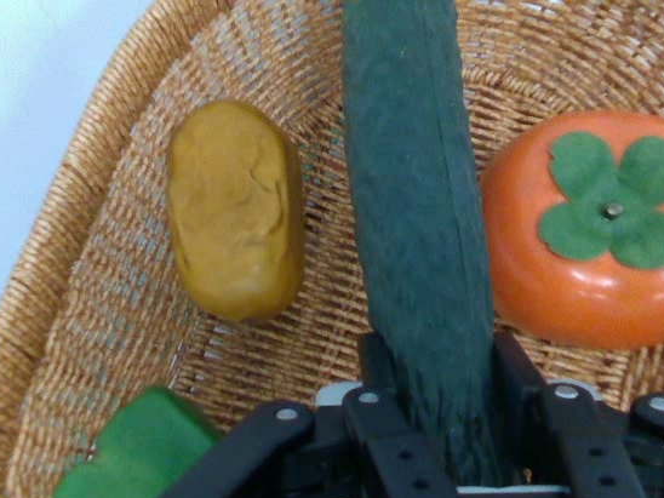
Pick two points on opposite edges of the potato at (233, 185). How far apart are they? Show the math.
Actual size ≈ 8.5 cm
Edges: (232, 100), (237, 321)
Size in pixels = √((237 - 232)² + (321 - 100)²) = 221 px
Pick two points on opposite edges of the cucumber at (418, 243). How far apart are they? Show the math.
Actual size ≈ 3.0 cm
Edges: (358, 252), (484, 234)
Size in pixels = √((484 - 358)² + (252 - 234)²) = 127 px
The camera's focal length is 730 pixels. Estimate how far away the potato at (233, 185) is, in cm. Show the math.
Depth = focal length × actual size / size in pixels = 730 × 8.5 / 221 = 28.1 cm
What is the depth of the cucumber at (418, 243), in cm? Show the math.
Depth = focal length × actual size / size in pixels = 730 × 3.0 / 127 = 17.2 cm
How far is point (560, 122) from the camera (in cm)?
24.9
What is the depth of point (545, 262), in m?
0.237
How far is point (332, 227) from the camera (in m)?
0.322
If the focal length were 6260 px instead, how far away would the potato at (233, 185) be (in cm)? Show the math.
Depth = focal length × actual size / size in pixels = 6260 × 8.5 / 221 = 240.8 cm
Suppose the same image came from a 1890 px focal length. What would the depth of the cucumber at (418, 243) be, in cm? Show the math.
Depth = focal length × actual size / size in pixels = 1890 × 3.0 / 127 = 44.6 cm
